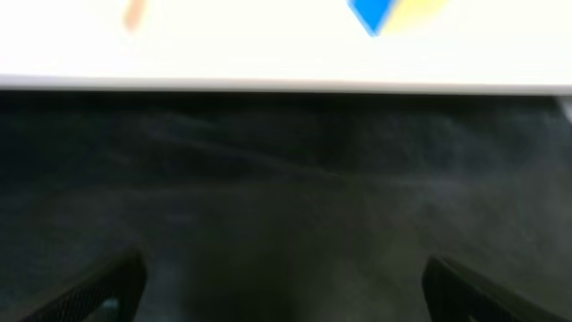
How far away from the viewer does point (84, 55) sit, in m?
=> 0.152 metres
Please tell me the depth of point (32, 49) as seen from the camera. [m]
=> 0.148 metres
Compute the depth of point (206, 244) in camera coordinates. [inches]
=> 8.1 inches
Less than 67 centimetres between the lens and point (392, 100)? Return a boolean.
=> True
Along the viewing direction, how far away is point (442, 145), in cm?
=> 27.3 centimetres
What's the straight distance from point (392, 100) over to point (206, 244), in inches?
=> 8.5 inches
